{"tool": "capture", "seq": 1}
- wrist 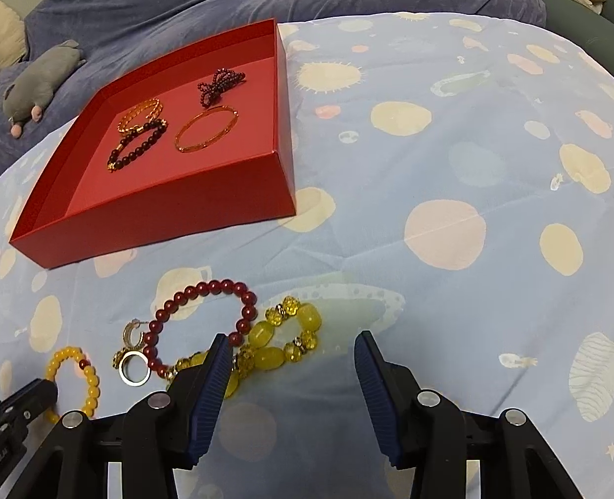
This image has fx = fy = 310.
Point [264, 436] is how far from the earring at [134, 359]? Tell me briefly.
The distance is about 0.091 m.
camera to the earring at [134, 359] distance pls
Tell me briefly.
Its depth is about 0.152 m.
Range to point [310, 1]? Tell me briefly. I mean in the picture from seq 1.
0.621 m from the camera.
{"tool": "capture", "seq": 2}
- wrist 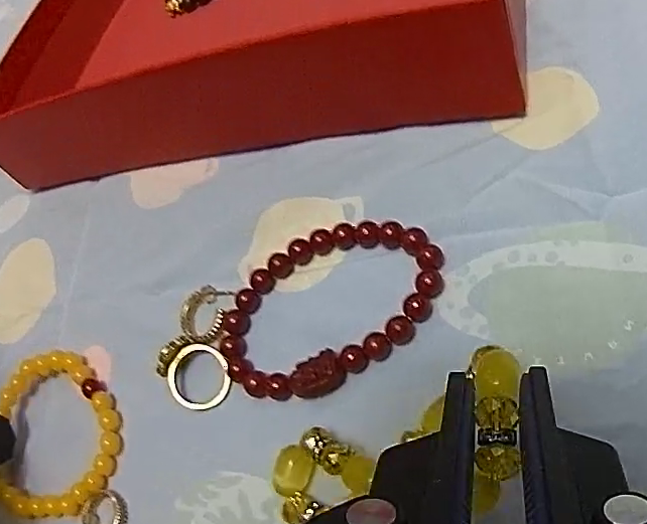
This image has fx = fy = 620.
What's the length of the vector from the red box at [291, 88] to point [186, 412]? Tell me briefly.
Straight line: 0.106 m.
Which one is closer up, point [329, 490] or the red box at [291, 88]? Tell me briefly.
The nearer one is point [329, 490].
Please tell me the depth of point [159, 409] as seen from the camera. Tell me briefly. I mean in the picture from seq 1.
It's 0.065 m away.
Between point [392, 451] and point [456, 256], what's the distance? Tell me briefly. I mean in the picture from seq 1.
That's roughly 0.110 m.
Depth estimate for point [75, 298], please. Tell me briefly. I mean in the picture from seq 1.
I'd estimate 0.184 m.
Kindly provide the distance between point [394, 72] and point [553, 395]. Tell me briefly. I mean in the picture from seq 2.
Around 0.102 m.
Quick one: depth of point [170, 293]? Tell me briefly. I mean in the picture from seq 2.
I'd say 0.216 m.
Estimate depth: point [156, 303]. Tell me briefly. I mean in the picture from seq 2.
0.217 m from the camera.
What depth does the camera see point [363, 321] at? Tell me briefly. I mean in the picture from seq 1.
Point [363, 321] sits about 0.141 m away.
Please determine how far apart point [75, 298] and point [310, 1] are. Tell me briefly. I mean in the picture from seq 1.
Best guess: 0.846 m.
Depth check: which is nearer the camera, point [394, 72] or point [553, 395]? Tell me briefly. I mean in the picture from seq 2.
Should be point [553, 395].
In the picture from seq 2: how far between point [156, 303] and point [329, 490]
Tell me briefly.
roughly 0.095 m
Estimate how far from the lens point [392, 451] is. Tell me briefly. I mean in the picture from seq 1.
About 0.065 m from the camera.
